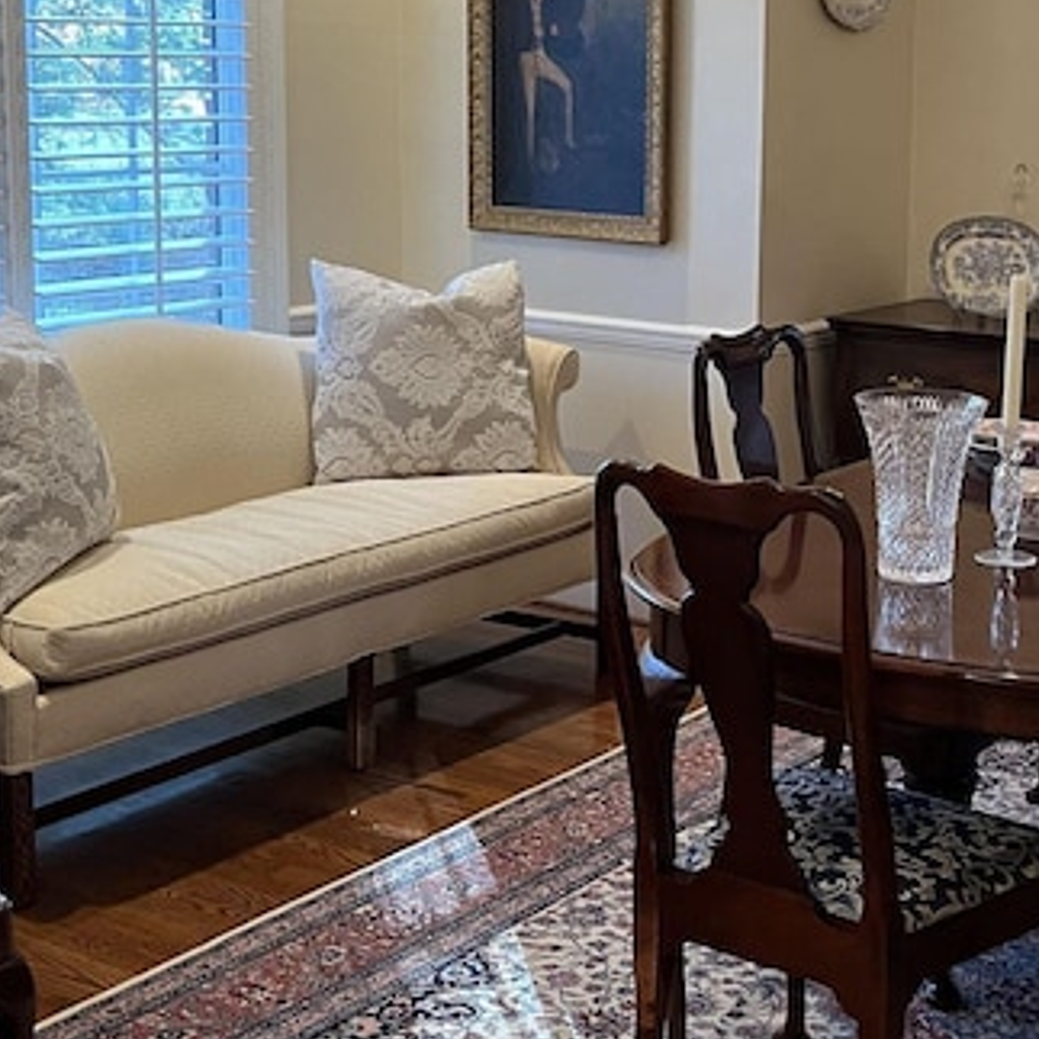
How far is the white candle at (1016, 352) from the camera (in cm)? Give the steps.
Edges: (1020, 272), (1009, 431)
Real size: about 23.0 cm
Size in the image = sqrt((1020 - 1009)^2 + (431 - 272)^2) = 159 px
Focal length: about 2000 px
Distance = focal length * real size / size in the image = 2000 * 23.0 / 159 = 289.3 cm
